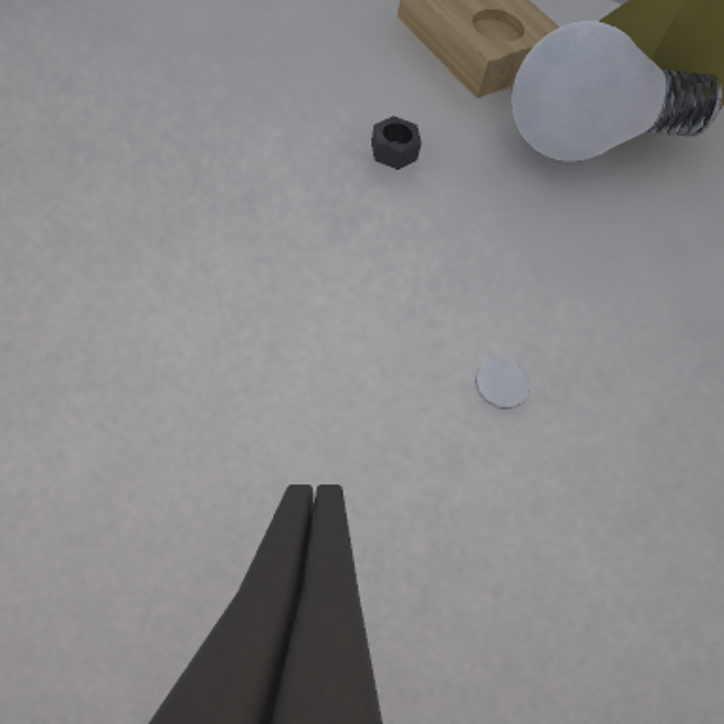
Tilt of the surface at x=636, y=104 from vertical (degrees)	27°
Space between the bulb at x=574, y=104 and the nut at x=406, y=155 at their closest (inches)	1.7 inches
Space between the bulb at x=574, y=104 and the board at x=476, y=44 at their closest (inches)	0.6 inches
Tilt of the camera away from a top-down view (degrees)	29°
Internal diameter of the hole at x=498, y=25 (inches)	1.0 inches
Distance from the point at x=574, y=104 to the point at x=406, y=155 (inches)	2.7 inches
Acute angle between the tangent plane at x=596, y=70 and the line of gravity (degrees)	54°
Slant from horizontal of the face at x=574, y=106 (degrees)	67°
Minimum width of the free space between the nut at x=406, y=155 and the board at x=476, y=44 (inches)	1.9 inches
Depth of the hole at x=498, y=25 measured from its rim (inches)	0.2 inches
